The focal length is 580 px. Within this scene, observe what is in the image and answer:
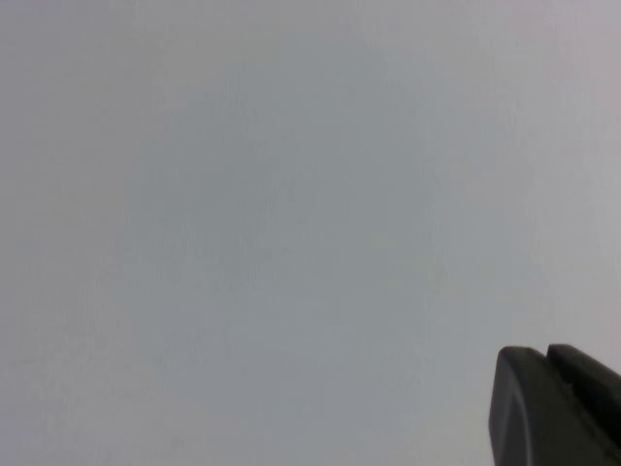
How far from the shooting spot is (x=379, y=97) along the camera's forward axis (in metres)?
0.326

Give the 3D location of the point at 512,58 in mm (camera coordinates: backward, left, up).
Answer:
(-327, -114, 101)

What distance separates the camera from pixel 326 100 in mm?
325

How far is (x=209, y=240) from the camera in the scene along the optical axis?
0.327 metres

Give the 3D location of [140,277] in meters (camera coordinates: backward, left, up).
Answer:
(-0.327, 0.093, -0.020)

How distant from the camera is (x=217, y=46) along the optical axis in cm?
32.2

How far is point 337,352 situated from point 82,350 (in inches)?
5.57

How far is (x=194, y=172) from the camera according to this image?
0.325 metres

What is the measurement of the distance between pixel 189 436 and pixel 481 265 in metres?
0.190

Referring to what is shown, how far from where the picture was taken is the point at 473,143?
0.328m

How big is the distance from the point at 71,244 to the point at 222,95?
0.383 feet

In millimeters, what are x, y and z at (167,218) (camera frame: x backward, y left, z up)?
(-326, 77, 12)

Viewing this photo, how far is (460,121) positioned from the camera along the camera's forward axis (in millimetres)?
328

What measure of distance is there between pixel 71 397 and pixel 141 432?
0.043m

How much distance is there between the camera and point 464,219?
33.0 cm

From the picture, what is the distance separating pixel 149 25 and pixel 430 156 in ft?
0.556

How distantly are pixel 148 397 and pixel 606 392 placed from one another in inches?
11.09

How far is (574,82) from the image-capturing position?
1.079ft
